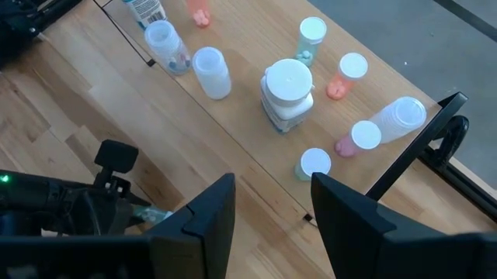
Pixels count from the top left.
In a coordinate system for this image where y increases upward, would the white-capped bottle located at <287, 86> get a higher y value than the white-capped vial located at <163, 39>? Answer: No.
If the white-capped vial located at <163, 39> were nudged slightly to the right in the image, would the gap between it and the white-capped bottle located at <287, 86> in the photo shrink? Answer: Yes.
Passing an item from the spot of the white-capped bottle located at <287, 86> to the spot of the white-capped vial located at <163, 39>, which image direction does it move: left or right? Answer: Left.
